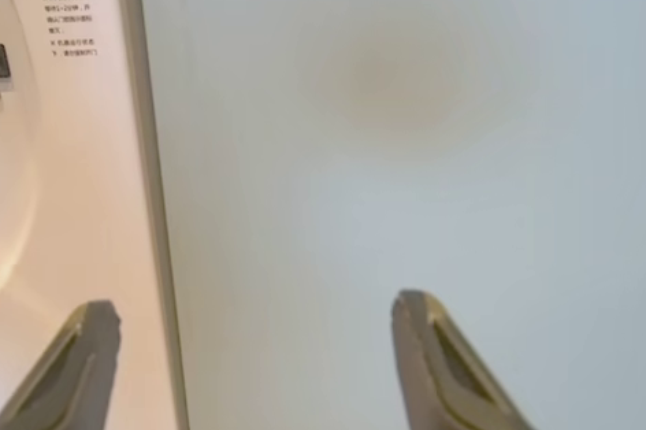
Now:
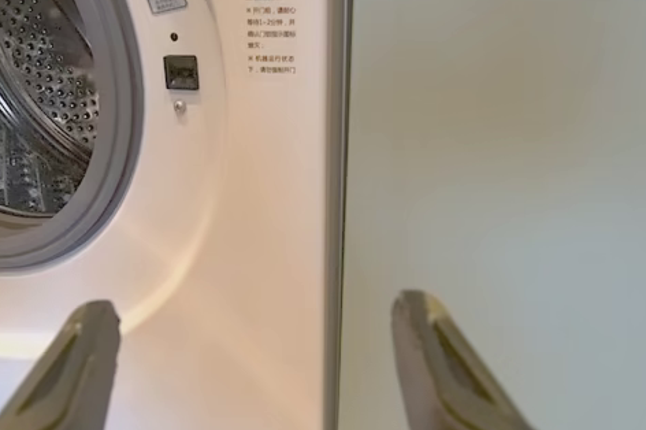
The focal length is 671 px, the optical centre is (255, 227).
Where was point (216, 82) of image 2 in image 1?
[25, 68]
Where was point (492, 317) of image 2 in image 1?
[305, 267]
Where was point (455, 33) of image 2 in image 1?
[235, 11]
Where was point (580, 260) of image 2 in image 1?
[372, 209]
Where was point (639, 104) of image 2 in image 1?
[400, 65]
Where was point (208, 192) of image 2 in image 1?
[33, 176]
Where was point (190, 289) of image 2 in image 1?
[27, 272]
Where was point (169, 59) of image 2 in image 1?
out of view
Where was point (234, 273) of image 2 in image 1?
[67, 251]
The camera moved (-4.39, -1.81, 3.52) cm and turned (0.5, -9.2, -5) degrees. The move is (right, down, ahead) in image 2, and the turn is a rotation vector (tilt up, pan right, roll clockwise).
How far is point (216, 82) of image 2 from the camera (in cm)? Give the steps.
Same point in image 1: (25, 68)
Lens distortion: small
Corrected for the turn = (25, 68) rotated by (-0.5, 9.2, 5) degrees = (154, 66)
Shift in x = 154 - 216 = -62 px
Pixels from centre = 154 - 255 = -101 px
Depth = (focal length × move right - pixels from centre × move ahead) / shift = (671 × (-4.39) - (-101) × 3.52) / (-62) = (-2945.69 - (-355.52)) / (-62) = -2590.17 / (-62) = 41.8 cm
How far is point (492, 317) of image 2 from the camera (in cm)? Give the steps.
Same point in image 1: (305, 267)
Lens distortion: small
Corrected for the turn = (305, 267) rotated by (-0.5, 9.2, 5) degrees = (411, 283)
Shift in x = 411 - 492 = -81 px
Pixels from centre = 411 - 255 = 156 px
Depth = (focal length × move right - pixels from centre × move ahead) / shift = (671 × (-4.39) - 156 × 3.52) / (-81) = (-2945.69 - 549.12) / (-81) = -3494.81 / (-81) = 43.1 cm
